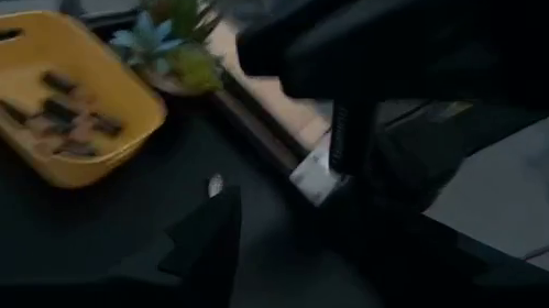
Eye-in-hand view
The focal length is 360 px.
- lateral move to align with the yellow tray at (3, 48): Left by 237 millimetres.
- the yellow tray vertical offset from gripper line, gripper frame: Up by 26 millimetres.
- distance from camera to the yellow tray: 306 millimetres.
